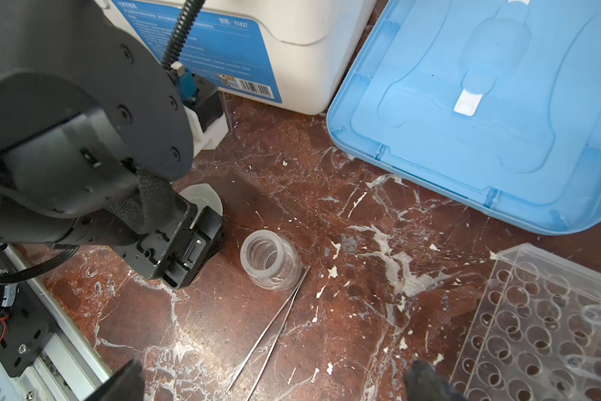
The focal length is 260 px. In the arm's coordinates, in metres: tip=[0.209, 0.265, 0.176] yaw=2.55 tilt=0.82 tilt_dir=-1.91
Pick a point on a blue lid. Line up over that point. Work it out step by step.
Blue lid: pixel (494, 97)
Spot straight below the gripper: (312, 336)
Offset right in the picture: about 0.193 m
Offset up in the picture: about 0.211 m
Picture right, in the arm's axes = (cos(yaw), sin(yaw)) = (cos(2.55), sin(2.55)) = (-0.830, 0.558)
Picture up, in the arm's axes = (-sin(yaw), cos(yaw)) = (-0.558, -0.830)
Move = offset right * picture right + offset up * picture up = 0.193 * (-0.830, 0.558) + 0.211 * (-0.558, -0.830) = (-0.278, -0.067) m
Goal = tip + move = (0.209, 0.265) + (-0.278, -0.067) = (-0.069, 0.198) m
Length of the move = sqrt((-0.278)^2 + (-0.067)^2) = 0.286 m
Lined up before the move (within 0.02 m)? 0.286 >= 0.02, so no
